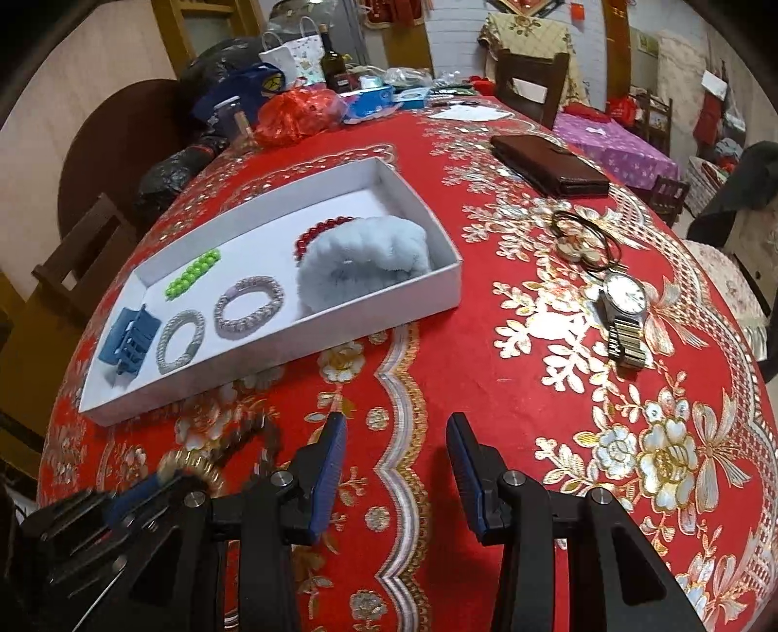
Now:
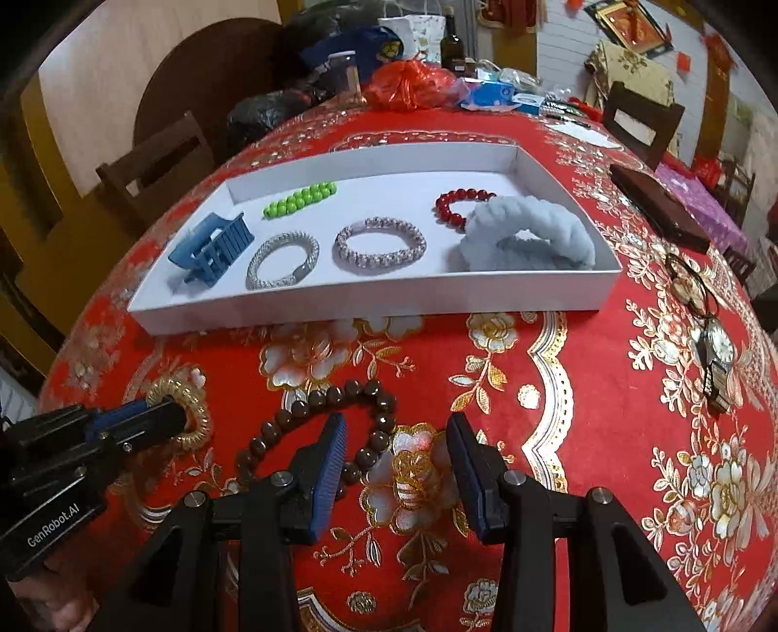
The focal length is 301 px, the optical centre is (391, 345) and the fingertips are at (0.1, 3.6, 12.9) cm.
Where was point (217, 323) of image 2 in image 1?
[143, 408]
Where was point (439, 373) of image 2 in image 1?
[297, 415]
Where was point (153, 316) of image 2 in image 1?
[98, 412]
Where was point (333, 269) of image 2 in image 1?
[216, 339]
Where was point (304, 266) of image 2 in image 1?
[194, 342]
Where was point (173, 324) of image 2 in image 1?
[114, 415]
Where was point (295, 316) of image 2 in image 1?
[190, 391]
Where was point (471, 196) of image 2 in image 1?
[330, 226]
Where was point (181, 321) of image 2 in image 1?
[119, 411]
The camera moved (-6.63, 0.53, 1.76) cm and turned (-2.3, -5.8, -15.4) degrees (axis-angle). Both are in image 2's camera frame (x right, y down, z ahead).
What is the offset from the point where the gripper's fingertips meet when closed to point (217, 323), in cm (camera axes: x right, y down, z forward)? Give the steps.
In image 1: (143, 408)
Lens distortion: too large to triangulate
Depth by eye ≈ 17.2 cm
Right of the camera ≈ -11.4 cm
Down from the camera ≈ -1.4 cm
From the fingertips = (right, down, depth) − fingertips = (-11.4, -1.4, 17.2) − (0.1, 3.6, 12.9) = (-11.5, -5.0, 4.3) cm
Is that point where the fingertips would close? no
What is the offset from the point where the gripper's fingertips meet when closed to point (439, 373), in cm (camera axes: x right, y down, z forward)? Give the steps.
In image 1: (297, 415)
Lens distortion: small
With the camera's turn undone = (297, 415) rotated by (2.3, 5.8, 15.4) degrees = (317, 378)
Shift in x = 317 − 439 = -122 px
Pixels from centre = 317 − 391 = -74 px
Depth = (focal length × move right − pixels from centre × move ahead) ÷ shift = (301 × (-6.63) − (-74) × 1.76) ÷ (-122) = (-1995.63 − (-130.24)) ÷ (-122) = -1865.39 ÷ (-122) = 15.3 cm
Right of the camera = (x − centre x) × depth ÷ focal length = (439 − 391) × 15.3 ÷ 301 = 2.4 cm
Down from the camera = (y − centre y) × depth ÷ focal length = (373 − 345) × 15.3 ÷ 301 = 1.4 cm
From the fingertips = (right, down, depth) − fingertips = (2.4, 1.4, 15.3) − (0.1, 3.6, 12.9) = (2.3, -2.2, 2.4) cm
Is that point where the fingertips would close? no
